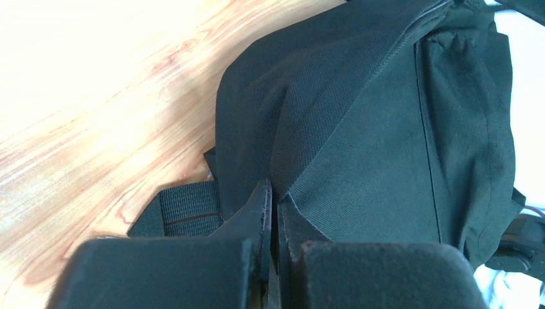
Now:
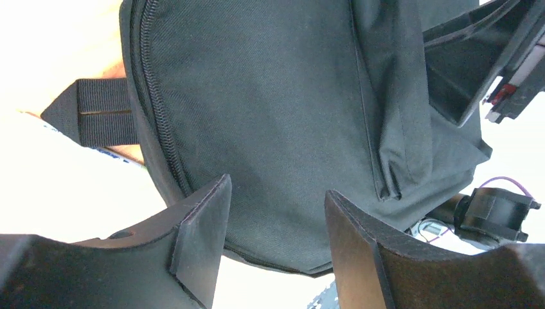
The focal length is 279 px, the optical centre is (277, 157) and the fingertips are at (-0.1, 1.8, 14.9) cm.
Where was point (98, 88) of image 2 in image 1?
[180, 195]
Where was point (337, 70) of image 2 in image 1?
[411, 157]
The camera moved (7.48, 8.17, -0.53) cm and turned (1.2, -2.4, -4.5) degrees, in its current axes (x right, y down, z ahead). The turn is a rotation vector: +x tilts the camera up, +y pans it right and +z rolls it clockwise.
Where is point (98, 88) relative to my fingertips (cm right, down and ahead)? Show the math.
In image 1: (180, 195)
Lens distortion: small
With the camera's turn undone = (180, 195) rotated by (-1.2, 2.4, 4.5) degrees = (190, 193)
Disparity in y = 193 - 88 = 105 px
Pixels from centre = 193 - 157 = 36 px
Depth = (focal length * move down - pixels from centre * move ahead) / disparity = (279 * 8.17 - 36 * (-0.53)) / 105 = (2279.43 - (-19.08)) / 105 = 2298.51 / 105 = 21.9 cm
Right of the camera ≈ -14.3 cm
Down from the camera ≈ -5.5 cm
Offset = (right, down, depth) - fingertips = (-14.3, -5.5, 21.9) - (-0.1, 1.8, 14.9) = (-14.2, -7.3, 7.0) cm
Between the fingers? no
